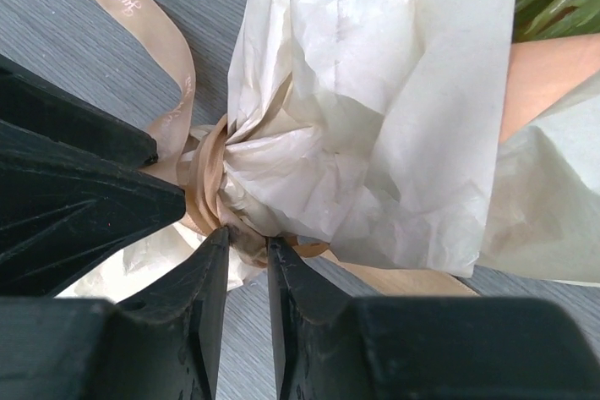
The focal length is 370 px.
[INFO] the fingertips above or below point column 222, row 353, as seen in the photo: above
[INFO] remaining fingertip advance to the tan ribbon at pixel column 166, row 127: 5.1 centimetres
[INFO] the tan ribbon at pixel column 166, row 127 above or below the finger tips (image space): above
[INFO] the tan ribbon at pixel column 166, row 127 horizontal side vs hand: left
